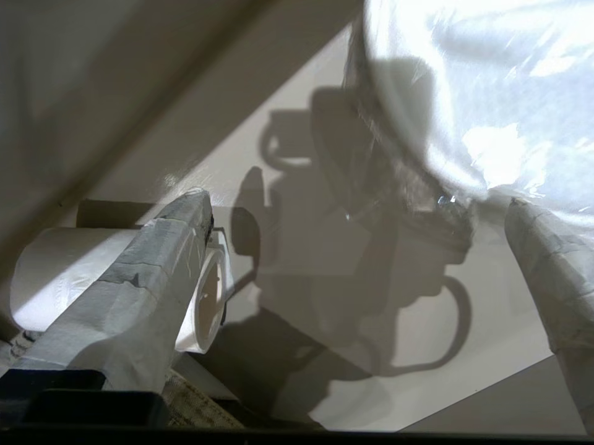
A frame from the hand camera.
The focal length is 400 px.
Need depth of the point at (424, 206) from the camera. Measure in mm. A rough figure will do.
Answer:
222 mm.
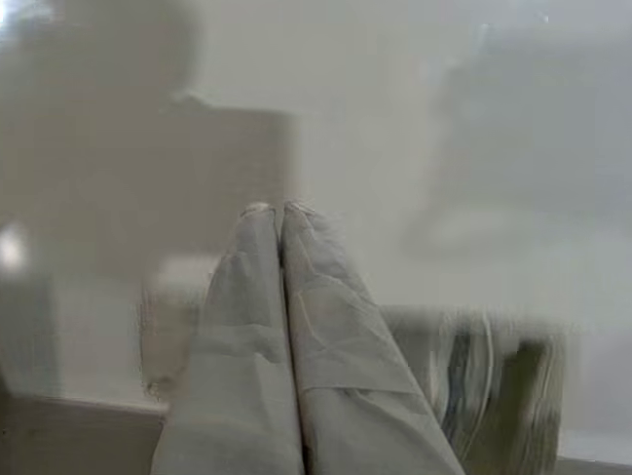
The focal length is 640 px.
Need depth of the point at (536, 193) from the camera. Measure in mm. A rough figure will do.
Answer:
286 mm.
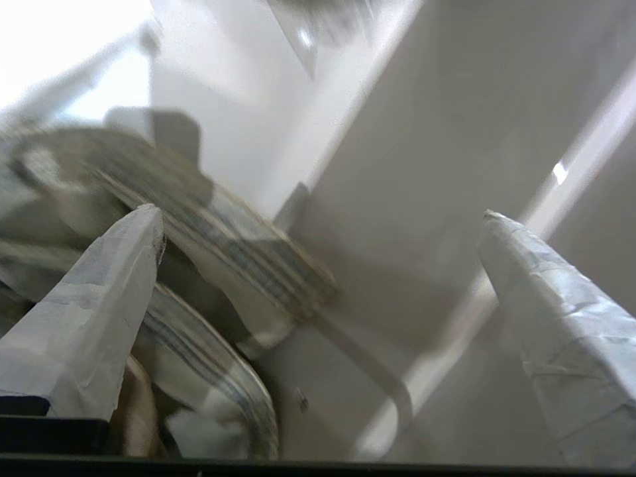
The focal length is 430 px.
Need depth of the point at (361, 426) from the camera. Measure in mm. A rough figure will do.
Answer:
194 mm.
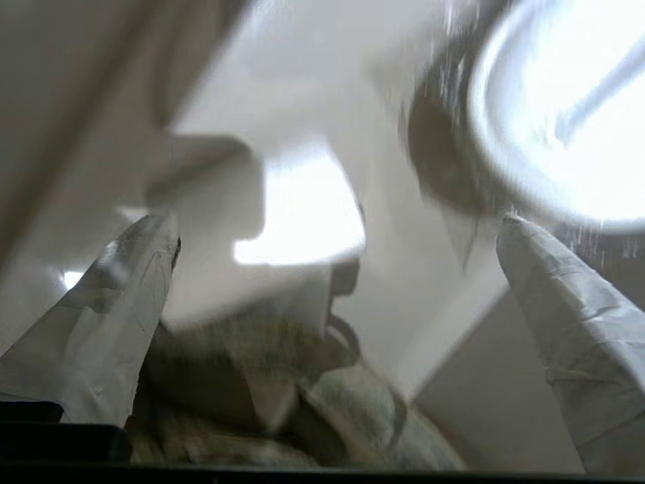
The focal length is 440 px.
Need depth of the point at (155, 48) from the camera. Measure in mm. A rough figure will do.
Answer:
208 mm.
